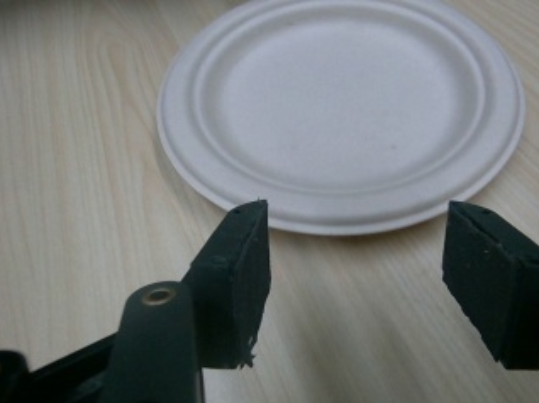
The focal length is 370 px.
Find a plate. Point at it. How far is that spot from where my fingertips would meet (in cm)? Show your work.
Where the fingertips would meet: at (353, 224), depth: about 11.2 cm
Plate: at (341, 105), depth: about 19.0 cm
Forward = object depth - fingertip depth = 19.0 - 11.2 = 7.8 cm
Right of the fingertips: about 0.0 cm
Down from the fingertips: about -5.6 cm
Total distance = sqrt(forward^2 + right^2 + down^2) = sqrt(7.8^2 + 0.0^2 + (-5.6)^2) = 9.6 cm
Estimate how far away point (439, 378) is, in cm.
12.0
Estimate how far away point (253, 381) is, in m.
0.121
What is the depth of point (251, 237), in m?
0.081
